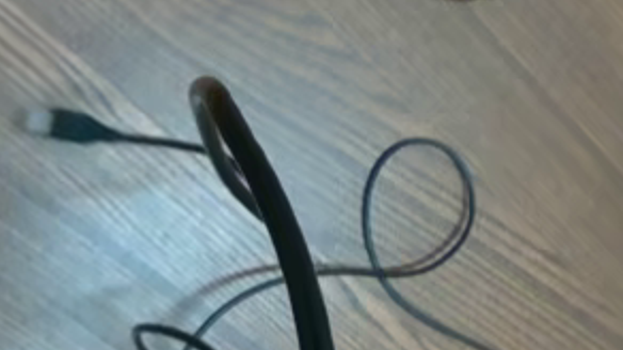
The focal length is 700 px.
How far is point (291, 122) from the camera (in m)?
0.447
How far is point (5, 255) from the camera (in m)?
0.377
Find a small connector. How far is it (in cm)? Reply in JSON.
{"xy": [56, 124], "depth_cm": 38.6}
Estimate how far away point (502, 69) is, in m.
0.518
